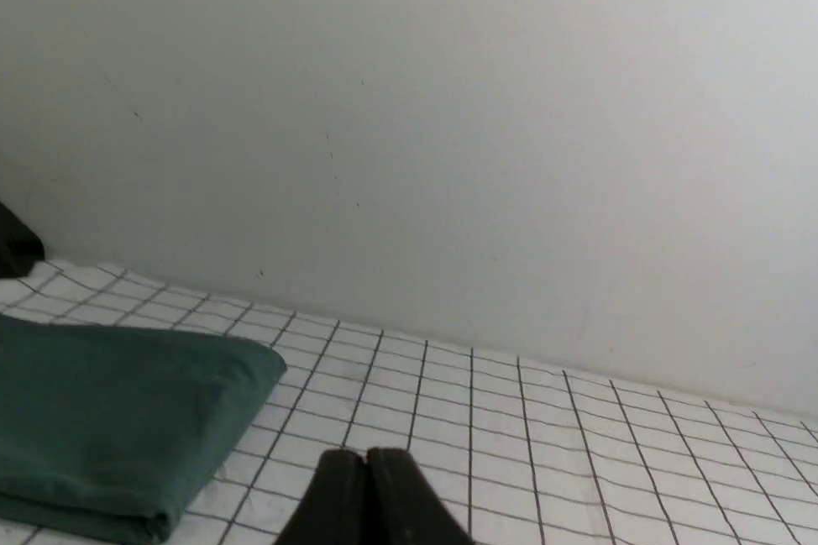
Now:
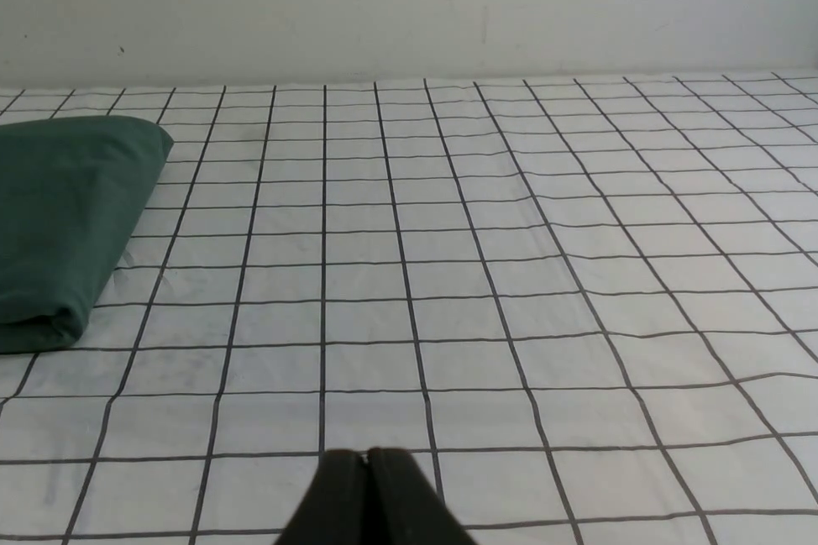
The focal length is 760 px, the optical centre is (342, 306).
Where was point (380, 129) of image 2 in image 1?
[469, 396]
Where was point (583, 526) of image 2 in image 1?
out of view
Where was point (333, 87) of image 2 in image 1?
[434, 344]
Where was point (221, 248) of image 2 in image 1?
hidden
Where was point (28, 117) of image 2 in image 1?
[167, 313]
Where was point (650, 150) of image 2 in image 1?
[723, 484]
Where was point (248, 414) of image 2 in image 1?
out of view
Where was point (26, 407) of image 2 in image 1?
out of view
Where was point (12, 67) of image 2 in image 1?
[163, 264]
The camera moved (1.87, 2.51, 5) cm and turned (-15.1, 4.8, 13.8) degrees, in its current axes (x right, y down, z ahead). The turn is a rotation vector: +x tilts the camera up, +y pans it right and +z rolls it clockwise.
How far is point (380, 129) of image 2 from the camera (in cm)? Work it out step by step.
Same point in image 1: (469, 396)
Lens distortion: small
Without the rotation = (469, 396) rotated by (15.1, -4.8, -13.8) degrees = (399, 171)
Parallax in y = 171 − 129 = 42 px
Pixels from centre = 171 − 306 = -135 px
Depth = (focal length × move down − pixels from centre × move ahead) ÷ parallax = (760 × 2.51 − (-135) × 5) ÷ 42 = (1907.6 − (-675)) ÷ 42 = 2582.6 ÷ 42 = 61.5 cm
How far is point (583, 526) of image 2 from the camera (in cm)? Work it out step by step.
Same point in image 1: out of view, so can't triangulate
Estimated depth ≈ 27.9 cm
